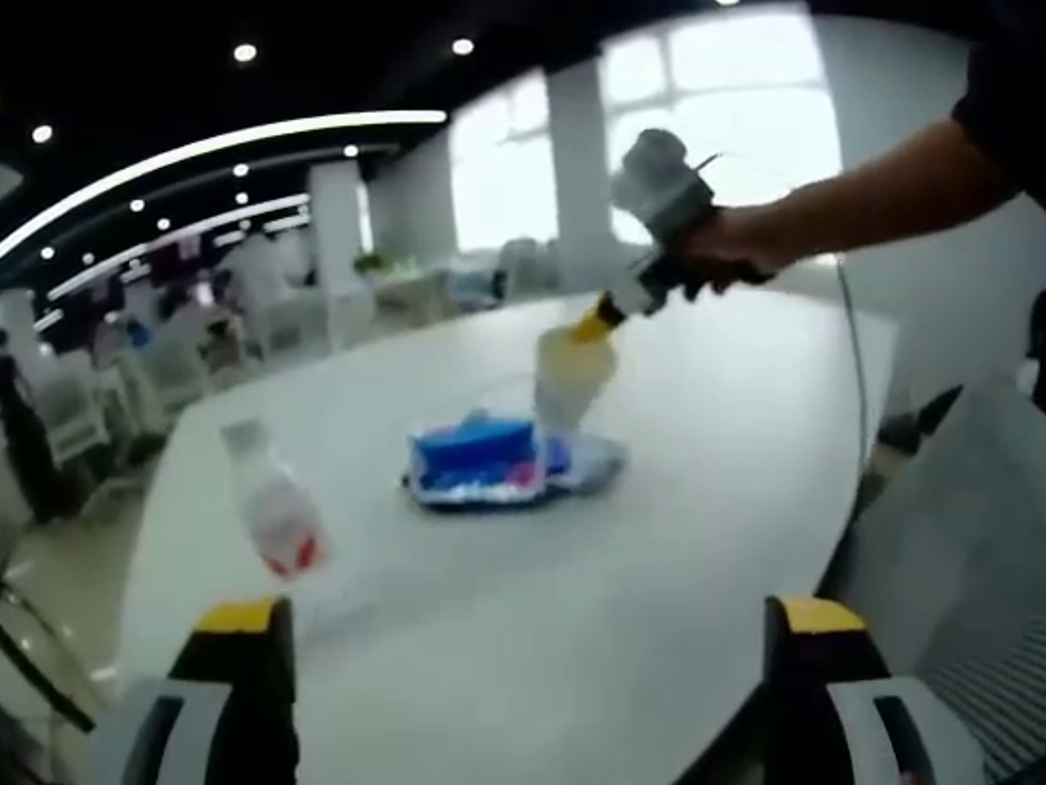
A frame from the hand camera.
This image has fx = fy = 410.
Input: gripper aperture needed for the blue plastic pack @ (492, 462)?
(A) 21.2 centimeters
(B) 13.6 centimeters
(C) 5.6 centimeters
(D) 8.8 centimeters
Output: D
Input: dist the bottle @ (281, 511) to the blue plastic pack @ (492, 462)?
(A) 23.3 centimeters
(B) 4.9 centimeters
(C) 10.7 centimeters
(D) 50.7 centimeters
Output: A
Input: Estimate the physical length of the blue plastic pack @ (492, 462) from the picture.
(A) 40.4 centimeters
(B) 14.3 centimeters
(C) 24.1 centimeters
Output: C
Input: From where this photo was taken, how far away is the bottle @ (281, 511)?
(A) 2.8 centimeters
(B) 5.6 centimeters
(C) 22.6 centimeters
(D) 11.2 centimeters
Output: C
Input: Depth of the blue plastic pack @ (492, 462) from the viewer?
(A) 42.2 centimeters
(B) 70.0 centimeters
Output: A
